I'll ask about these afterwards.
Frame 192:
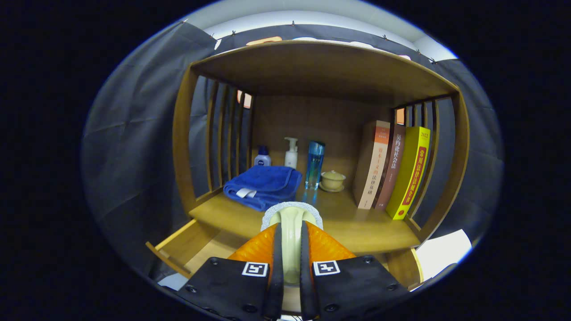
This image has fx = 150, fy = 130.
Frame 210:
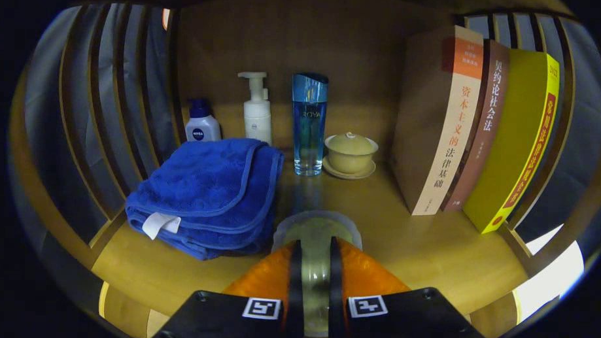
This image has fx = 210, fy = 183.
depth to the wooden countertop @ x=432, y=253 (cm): 19.4
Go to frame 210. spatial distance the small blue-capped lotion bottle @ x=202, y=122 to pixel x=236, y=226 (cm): 24.4
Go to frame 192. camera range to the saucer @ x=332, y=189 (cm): 46.9
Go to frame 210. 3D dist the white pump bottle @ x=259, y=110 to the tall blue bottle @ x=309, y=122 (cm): 9.0
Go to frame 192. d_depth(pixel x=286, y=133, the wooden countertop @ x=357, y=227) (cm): 26.0
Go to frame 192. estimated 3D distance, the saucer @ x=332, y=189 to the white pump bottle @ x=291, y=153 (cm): 20.0
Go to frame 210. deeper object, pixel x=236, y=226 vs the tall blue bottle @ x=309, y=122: tall blue bottle @ x=309, y=122
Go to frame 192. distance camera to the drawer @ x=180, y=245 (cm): 21.3
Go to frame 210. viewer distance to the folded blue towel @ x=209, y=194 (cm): 20.5
